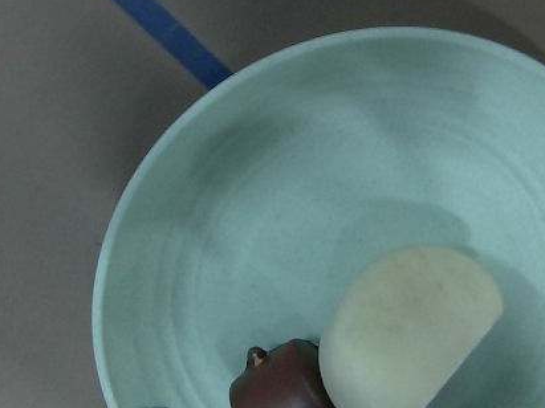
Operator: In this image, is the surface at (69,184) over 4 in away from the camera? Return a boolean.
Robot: True
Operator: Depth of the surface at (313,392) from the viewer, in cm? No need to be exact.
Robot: It's roughly 20 cm from the lens.
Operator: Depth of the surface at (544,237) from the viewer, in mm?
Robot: The camera is 226 mm from the surface at (544,237).
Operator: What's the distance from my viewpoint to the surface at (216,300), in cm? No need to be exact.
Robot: 23 cm.
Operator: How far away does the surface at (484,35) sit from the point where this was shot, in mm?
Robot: Around 212 mm.
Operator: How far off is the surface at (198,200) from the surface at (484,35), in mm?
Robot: I get 116 mm.
